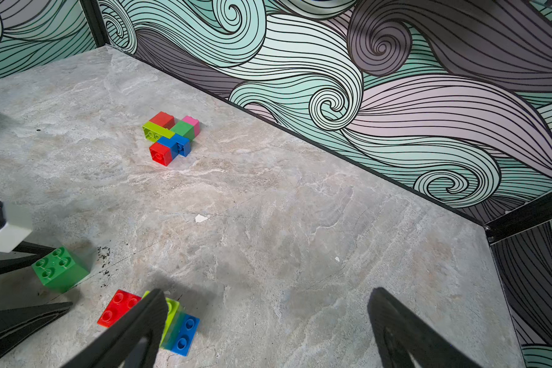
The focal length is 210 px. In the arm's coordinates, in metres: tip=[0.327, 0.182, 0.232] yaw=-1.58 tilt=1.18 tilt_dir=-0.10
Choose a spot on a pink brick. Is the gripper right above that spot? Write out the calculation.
Pink brick: pixel (189, 119)
Going straight down, the gripper lands at: (227, 346)
Gap right in the picture ≈ -0.132 m
Gap up in the picture ≈ 0.374 m
Picture right, in the arm's axes = (cos(yaw), sin(yaw)) = (cos(-1.58), sin(-1.58)) = (-0.009, -1.000)
Picture up, in the arm's axes = (-sin(yaw), cos(yaw)) = (1.000, -0.009)
Move = gap right * picture right + gap up * picture up = -0.132 * (-0.009, -1.000) + 0.374 * (1.000, -0.009) = (0.375, 0.129) m
Target = tip + move = (0.327, 0.182) + (0.375, 0.129) = (0.702, 0.311) m
Distance to move = sqrt(0.375^2 + 0.129^2) = 0.397 m
Lined up (within 0.02 m)? 0.397 >= 0.02, so no
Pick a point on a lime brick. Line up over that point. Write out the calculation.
Lime brick: pixel (154, 132)
Going straight down, the gripper lands at: (227, 346)
Gap right in the picture ≈ -0.189 m
Gap up in the picture ≈ 0.322 m
Picture right, in the arm's axes = (cos(yaw), sin(yaw)) = (cos(-1.58), sin(-1.58)) = (-0.009, -1.000)
Picture up, in the arm's axes = (-sin(yaw), cos(yaw)) = (1.000, -0.009)
Move = gap right * picture right + gap up * picture up = -0.189 * (-0.009, -1.000) + 0.322 * (1.000, -0.009) = (0.324, 0.186) m
Target = tip + move = (0.327, 0.182) + (0.324, 0.186) = (0.651, 0.368) m
Distance to move = sqrt(0.324^2 + 0.186^2) = 0.374 m
Lined up already (within 0.02 m)? 0.374 >= 0.02, so no
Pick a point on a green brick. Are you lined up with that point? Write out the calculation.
Green brick: pixel (60, 270)
Going straight down, the gripper lands at: (227, 346)
Gap right in the picture ≈ -0.210 m
Gap up in the picture ≈ 0.061 m
Picture right, in the arm's axes = (cos(yaw), sin(yaw)) = (cos(-1.58), sin(-1.58)) = (-0.009, -1.000)
Picture up, in the arm's axes = (-sin(yaw), cos(yaw)) = (1.000, -0.009)
Move = gap right * picture right + gap up * picture up = -0.210 * (-0.009, -1.000) + 0.061 * (1.000, -0.009) = (0.063, 0.209) m
Target = tip + move = (0.327, 0.182) + (0.063, 0.209) = (0.390, 0.391) m
Distance to move = sqrt(0.063^2 + 0.209^2) = 0.218 m
Lined up (within 0.02 m)? 0.218 >= 0.02, so no
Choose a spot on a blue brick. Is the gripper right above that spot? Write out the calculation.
Blue brick: pixel (182, 141)
Going straight down, the gripper lands at: (227, 346)
Gap right in the picture ≈ -0.129 m
Gap up in the picture ≈ 0.306 m
Picture right, in the arm's axes = (cos(yaw), sin(yaw)) = (cos(-1.58), sin(-1.58)) = (-0.009, -1.000)
Picture up, in the arm's axes = (-sin(yaw), cos(yaw)) = (1.000, -0.009)
Move = gap right * picture right + gap up * picture up = -0.129 * (-0.009, -1.000) + 0.306 * (1.000, -0.009) = (0.307, 0.126) m
Target = tip + move = (0.327, 0.182) + (0.307, 0.126) = (0.634, 0.308) m
Distance to move = sqrt(0.307^2 + 0.126^2) = 0.332 m
Lined up (within 0.02 m)? 0.332 >= 0.02, so no
